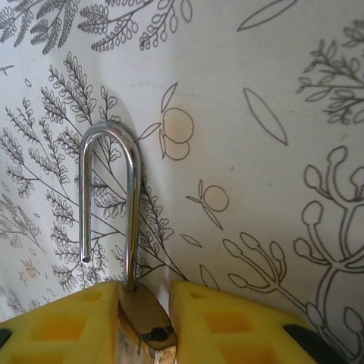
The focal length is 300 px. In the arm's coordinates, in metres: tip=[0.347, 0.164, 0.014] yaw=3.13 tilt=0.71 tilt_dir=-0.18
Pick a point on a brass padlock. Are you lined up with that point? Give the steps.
Brass padlock: at (143, 314)
Where the gripper would land if it went straight down: (147, 294)
Offset right in the image ≈ 0.002 m
Offset up in the image ≈ -0.003 m
Image right, in the arm's axes = (cos(yaw), sin(yaw)) = (cos(3.13), sin(3.13)) = (-1.000, 0.012)
Image up, in the arm's axes = (-sin(yaw), cos(yaw)) = (-0.012, -1.000)
Move = offset right × image right + offset up × image up = 0.002 × (-1.000, 0.012) + (-0.003) × (-0.012, -1.000) = (-0.002, 0.003) m
Goal = tip + move = (0.347, 0.164) + (-0.002, 0.003) = (0.345, 0.167) m
Length of the move = √((-0.002)² + 0.003²) = 0.004 m
Lined up (within 0.02 m)? 0.004 < 0.02, so yes
